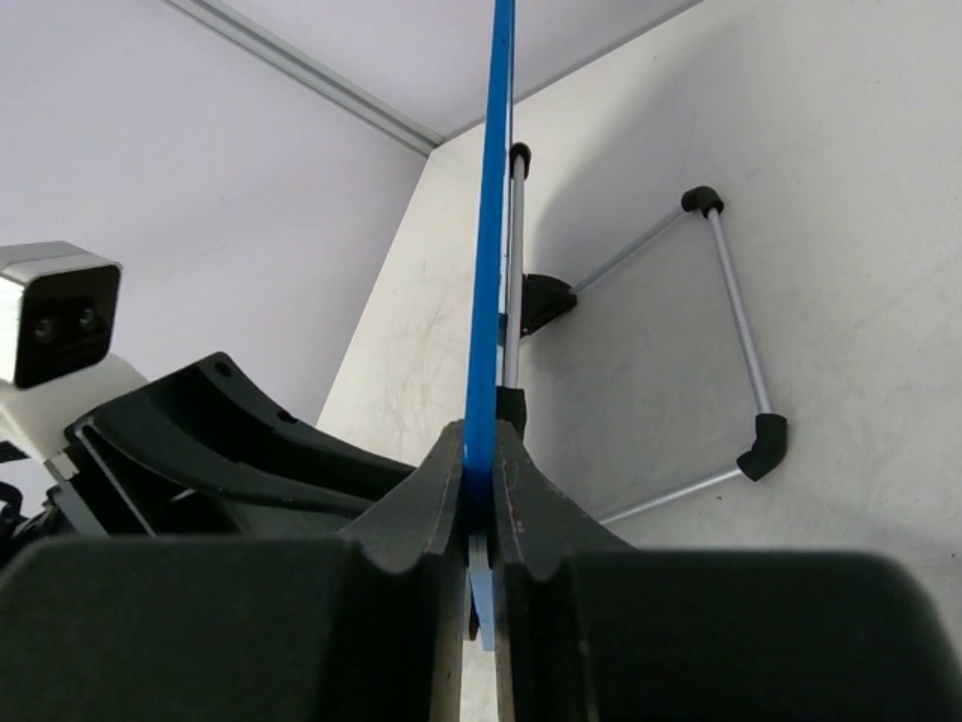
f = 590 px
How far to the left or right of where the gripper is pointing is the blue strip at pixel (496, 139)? Right: 5 mm.
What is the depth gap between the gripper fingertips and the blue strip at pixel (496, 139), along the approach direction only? 64 mm.
